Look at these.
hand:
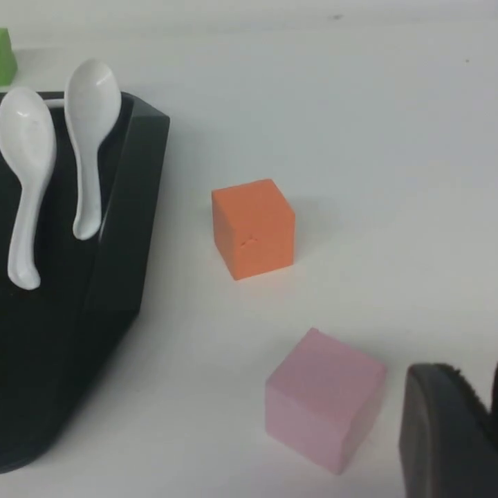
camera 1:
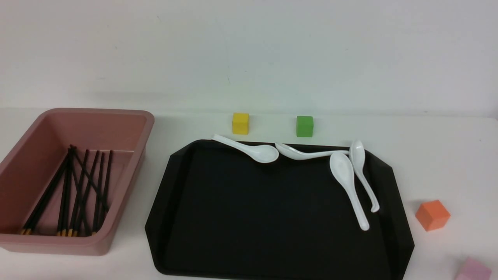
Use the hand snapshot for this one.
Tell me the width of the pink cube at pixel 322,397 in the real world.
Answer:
1.7 inches
